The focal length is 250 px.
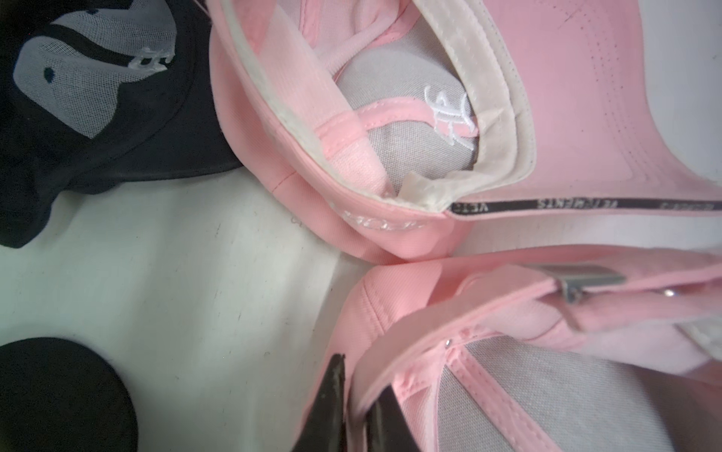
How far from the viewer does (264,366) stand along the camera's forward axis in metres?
0.144

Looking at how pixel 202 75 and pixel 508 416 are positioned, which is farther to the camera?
pixel 202 75

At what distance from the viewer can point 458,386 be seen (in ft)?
0.390

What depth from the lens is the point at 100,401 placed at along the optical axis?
0.138 meters

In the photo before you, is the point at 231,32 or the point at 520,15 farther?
the point at 520,15

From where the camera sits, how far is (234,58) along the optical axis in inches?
3.60

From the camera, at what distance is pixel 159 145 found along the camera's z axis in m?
0.146

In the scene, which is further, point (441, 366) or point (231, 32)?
point (441, 366)

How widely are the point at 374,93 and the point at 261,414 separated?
178 mm

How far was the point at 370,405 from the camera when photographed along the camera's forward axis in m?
0.069

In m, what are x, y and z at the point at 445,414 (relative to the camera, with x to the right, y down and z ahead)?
(0.041, 0.082, 0.116)

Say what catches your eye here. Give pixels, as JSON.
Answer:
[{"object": "silver metal buckle", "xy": [585, 283]}]

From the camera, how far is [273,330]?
147 millimetres

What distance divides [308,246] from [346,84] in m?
0.094

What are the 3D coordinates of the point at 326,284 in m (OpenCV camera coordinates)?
(-0.017, 0.034, 0.150)

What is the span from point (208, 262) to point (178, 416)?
3.19 inches

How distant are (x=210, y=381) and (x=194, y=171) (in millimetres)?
114

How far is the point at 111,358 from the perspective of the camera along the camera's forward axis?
15.2cm
